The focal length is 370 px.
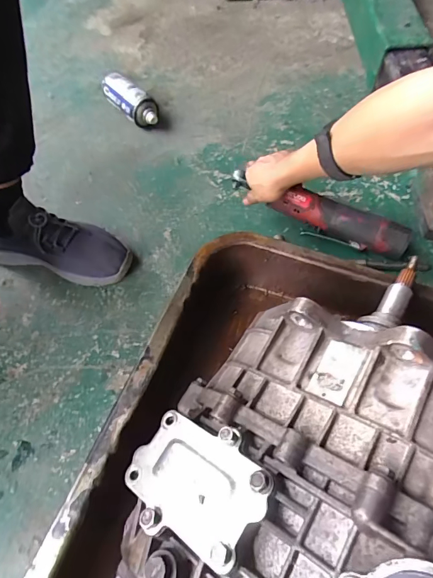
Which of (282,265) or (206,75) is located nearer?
(282,265)

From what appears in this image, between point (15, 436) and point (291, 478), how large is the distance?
15.27 inches

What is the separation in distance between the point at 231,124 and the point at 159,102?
177 mm

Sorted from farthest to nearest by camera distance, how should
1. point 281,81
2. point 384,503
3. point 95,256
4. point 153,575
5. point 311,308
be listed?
1. point 281,81
2. point 95,256
3. point 311,308
4. point 153,575
5. point 384,503

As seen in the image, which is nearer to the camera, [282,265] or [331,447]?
[331,447]

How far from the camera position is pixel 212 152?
74.7 centimetres

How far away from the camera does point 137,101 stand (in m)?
0.750

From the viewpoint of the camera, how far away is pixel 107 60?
0.935m

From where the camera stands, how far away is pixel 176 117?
0.803m

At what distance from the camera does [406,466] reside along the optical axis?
0.880 feet

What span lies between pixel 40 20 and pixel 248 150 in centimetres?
78.5

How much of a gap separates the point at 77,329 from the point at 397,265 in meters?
0.499

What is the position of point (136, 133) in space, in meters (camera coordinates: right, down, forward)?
(-0.167, -0.327, 0.777)

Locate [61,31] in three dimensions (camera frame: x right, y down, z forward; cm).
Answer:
(-42.0, -69.9, 100.5)

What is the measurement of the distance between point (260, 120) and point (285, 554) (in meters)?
0.760

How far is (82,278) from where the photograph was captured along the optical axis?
0.593m

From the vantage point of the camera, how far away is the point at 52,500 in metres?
0.451

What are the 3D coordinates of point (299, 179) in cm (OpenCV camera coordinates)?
(10.7, -14.0, 47.5)

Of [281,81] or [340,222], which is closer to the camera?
[340,222]

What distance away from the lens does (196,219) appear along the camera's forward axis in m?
0.664

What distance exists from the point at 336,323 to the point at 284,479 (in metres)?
0.146

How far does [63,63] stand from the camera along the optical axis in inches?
36.69

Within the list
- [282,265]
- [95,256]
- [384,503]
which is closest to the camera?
[384,503]
